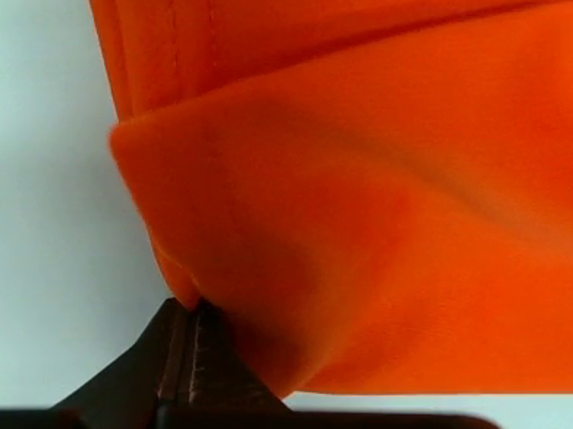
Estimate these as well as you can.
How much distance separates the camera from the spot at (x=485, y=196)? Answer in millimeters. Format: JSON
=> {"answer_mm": 131}
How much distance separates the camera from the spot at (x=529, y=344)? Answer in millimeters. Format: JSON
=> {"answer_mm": 158}
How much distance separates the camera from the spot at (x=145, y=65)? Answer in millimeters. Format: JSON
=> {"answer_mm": 111}
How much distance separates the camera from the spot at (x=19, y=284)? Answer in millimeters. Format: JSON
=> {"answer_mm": 140}
